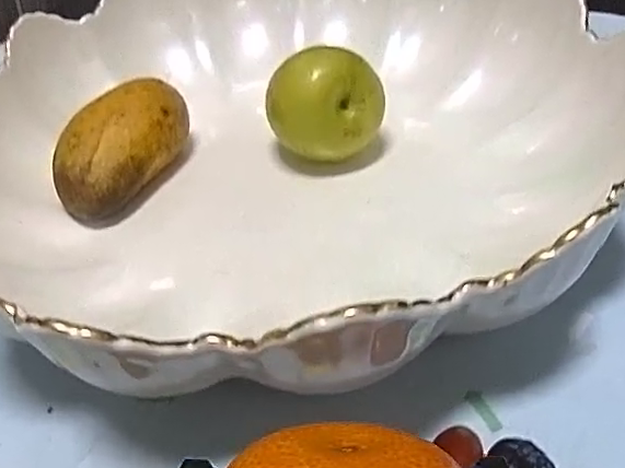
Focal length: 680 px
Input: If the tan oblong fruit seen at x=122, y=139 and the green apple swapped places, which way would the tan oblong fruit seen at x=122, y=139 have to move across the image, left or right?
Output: right
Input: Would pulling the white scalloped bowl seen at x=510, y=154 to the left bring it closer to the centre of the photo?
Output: yes
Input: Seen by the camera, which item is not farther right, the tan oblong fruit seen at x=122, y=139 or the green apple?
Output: the tan oblong fruit
